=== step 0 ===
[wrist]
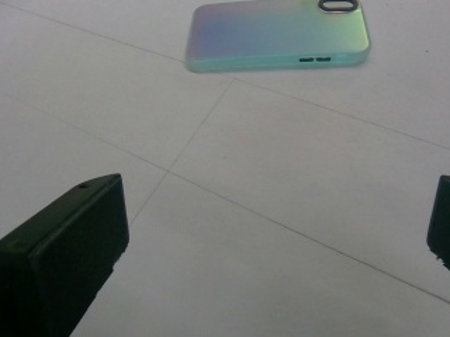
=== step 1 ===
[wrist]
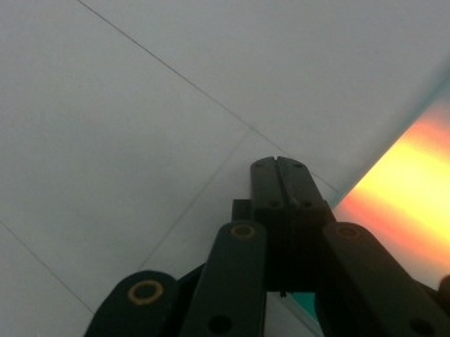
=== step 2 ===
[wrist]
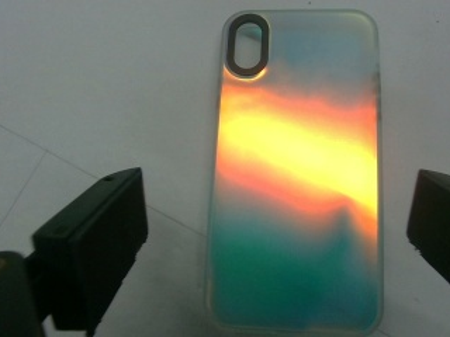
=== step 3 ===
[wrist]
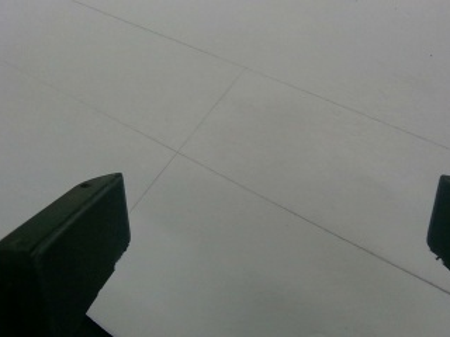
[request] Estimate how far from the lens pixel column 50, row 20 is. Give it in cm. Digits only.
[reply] 30.6
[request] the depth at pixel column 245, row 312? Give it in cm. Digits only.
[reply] 16.5
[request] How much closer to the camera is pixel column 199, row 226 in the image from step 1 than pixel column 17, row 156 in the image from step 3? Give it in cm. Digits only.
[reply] 11.7
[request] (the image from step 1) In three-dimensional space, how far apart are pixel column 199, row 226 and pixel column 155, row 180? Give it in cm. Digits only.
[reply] 2.5
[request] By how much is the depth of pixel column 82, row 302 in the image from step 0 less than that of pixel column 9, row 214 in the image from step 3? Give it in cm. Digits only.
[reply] 13.8
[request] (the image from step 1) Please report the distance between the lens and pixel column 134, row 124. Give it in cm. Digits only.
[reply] 12.5
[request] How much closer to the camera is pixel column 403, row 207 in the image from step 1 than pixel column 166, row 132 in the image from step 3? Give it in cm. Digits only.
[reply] 12.7
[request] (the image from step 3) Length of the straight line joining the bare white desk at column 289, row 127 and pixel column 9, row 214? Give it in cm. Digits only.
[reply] 19.7
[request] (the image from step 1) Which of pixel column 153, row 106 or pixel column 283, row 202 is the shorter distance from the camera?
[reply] pixel column 283, row 202
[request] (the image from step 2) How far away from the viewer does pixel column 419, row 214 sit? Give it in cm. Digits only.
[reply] 8.1
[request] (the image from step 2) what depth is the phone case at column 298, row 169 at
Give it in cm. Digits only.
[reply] 13.8
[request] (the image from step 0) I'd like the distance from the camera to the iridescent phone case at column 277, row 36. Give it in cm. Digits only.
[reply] 25.0
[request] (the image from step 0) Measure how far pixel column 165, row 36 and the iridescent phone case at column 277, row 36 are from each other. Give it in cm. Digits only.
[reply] 10.3
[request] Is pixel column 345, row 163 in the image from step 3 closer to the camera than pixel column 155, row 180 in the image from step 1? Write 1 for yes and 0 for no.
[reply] 0
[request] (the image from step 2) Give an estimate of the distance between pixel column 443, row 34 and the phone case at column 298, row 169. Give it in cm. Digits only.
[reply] 10.1
